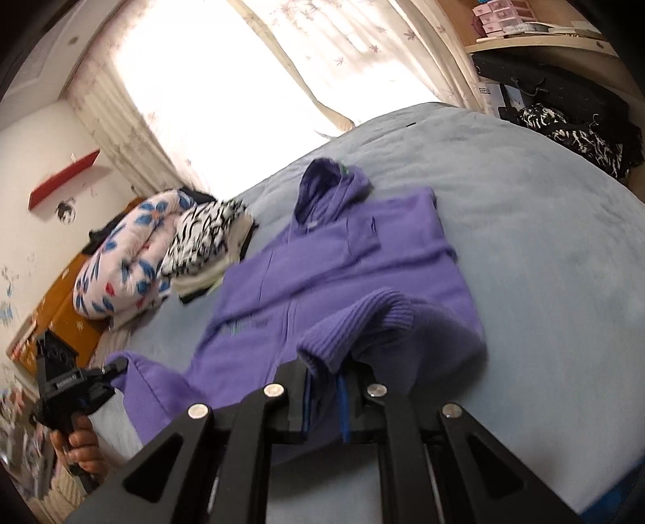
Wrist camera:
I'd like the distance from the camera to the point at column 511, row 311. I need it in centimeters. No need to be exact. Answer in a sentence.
From the viewpoint of this photo, the point at column 511, row 311 is 20 centimeters away.
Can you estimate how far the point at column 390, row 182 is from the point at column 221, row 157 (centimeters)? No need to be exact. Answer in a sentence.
distance from the point at column 221, row 157 to the point at column 390, row 182 is roughly 122 centimeters
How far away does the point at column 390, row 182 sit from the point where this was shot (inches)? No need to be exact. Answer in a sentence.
The camera is separated from the point at column 390, row 182 by 21 inches.
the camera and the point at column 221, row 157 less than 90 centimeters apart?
No.
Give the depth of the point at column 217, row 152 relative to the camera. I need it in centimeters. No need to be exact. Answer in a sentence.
The point at column 217, row 152 lies at roughly 129 centimeters from the camera.
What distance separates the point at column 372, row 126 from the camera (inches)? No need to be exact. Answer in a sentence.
In this image, the depth of the point at column 372, row 126 is roughly 39 inches.
